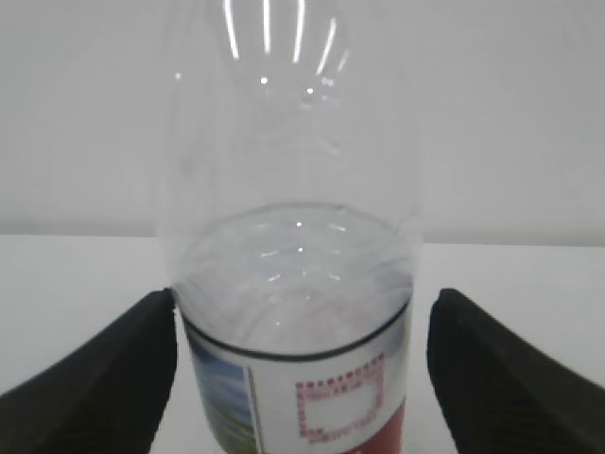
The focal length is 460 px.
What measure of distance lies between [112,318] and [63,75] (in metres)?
0.164

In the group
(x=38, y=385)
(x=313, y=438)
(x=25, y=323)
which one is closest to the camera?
(x=38, y=385)

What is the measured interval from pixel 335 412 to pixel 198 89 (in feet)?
0.817

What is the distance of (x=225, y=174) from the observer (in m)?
0.336

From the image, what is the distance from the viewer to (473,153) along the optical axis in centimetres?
30.8

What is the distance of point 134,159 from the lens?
34.1 centimetres

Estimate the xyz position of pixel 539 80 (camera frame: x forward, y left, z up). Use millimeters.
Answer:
(278, -139, 77)

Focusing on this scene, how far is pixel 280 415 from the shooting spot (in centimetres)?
10.4

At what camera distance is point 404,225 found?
0.343m

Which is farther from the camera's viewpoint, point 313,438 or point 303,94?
point 303,94

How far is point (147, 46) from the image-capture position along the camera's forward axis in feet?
0.966

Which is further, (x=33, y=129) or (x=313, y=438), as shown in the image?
(x=33, y=129)

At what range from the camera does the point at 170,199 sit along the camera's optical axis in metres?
0.355

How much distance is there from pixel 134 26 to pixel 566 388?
0.296 meters

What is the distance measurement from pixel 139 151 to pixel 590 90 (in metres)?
0.296

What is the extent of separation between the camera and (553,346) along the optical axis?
24.6 centimetres

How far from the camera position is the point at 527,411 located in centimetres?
7.4

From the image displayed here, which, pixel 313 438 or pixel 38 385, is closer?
pixel 38 385

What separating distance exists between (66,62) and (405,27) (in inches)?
8.57

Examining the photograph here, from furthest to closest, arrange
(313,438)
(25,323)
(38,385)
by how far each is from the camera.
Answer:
(25,323)
(313,438)
(38,385)

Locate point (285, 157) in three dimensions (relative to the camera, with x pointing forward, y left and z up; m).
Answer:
(0.324, 0.013, 0.037)

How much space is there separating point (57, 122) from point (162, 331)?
0.932 ft

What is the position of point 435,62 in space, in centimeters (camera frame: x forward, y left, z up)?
(27.9, -7.8, 8.8)
